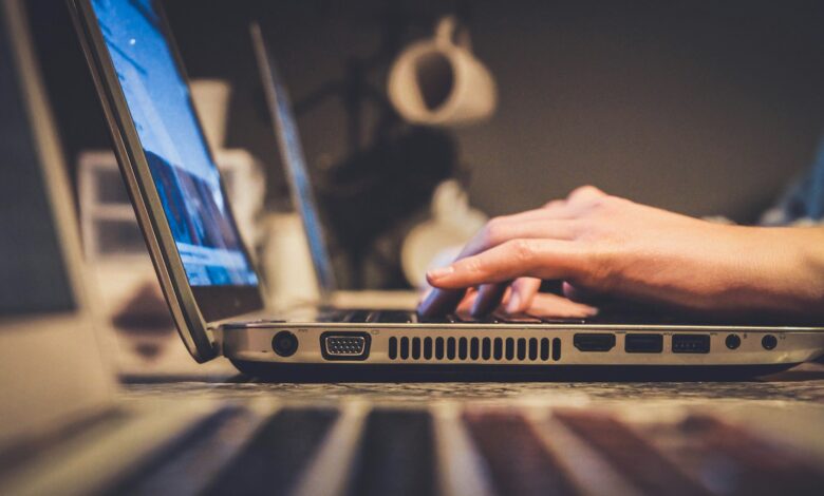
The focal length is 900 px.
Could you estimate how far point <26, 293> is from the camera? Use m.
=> around 0.217 m
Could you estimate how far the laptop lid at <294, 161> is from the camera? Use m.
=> around 0.712 m
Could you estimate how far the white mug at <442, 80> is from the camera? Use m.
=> around 0.943 m
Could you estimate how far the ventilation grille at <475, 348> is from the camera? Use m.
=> around 0.289 m
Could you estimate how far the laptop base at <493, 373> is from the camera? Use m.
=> around 0.295 m
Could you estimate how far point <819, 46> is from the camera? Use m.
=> around 1.027 m
